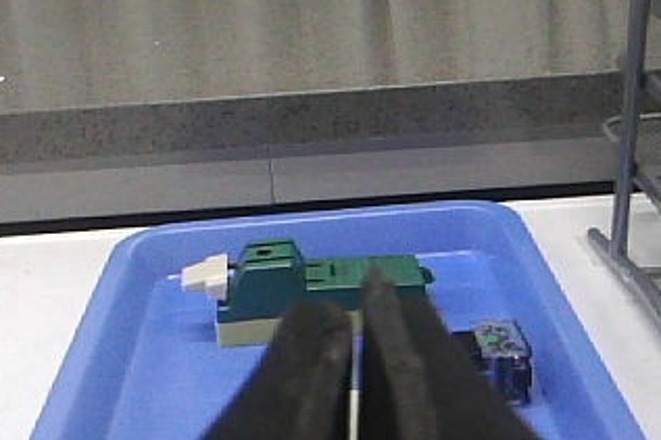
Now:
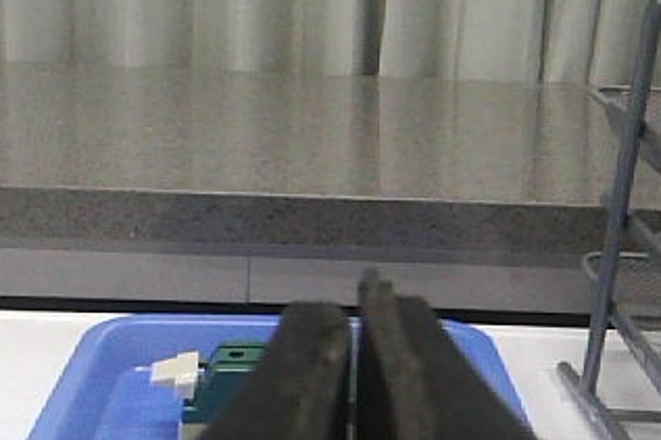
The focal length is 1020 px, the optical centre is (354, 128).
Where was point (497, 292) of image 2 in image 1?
[521, 168]
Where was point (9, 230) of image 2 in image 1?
[28, 156]
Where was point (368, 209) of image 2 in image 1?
[382, 99]
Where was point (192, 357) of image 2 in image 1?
[221, 259]
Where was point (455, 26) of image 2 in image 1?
out of view
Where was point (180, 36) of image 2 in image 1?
out of view
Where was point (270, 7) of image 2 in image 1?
out of view
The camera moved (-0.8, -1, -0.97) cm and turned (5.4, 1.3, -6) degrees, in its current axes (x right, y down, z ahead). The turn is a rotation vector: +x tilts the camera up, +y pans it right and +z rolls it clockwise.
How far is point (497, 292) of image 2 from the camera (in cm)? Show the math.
In image 1: (521, 168)
Lens distortion: small
Without the rotation = (521, 168) rotated by (-5.4, -1.3, 6) degrees = (489, 281)
Shift in y = 281 - 292 = -11 px
Pixels from centre = 281 - 128 = 153 px
Depth = (focal length * move down - pixels from centre * move ahead) / shift = (1020 * (-1) - 153 * (-0.97)) / (-11) = (-1020 - (-148.41)) / (-11) = -871.59 / (-11) = 79.2 cm
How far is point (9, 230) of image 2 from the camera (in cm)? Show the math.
In image 1: (28, 156)
Lens distortion: small
Without the rotation = (28, 156) rotated by (-5.4, -1.3, 6) degrees = (-6, 217)
Shift in x = -6 - 9 = -15 px
Pixels from centre = -6 - 354 = -360 px
Depth = (focal length * move right - pixels from centre * move ahead) / shift = (1020 * (-0.8) - (-360) * (-0.97)) / (-15) = (-816 - 349.2) / (-15) = -1165.2 / (-15) = 77.7 cm
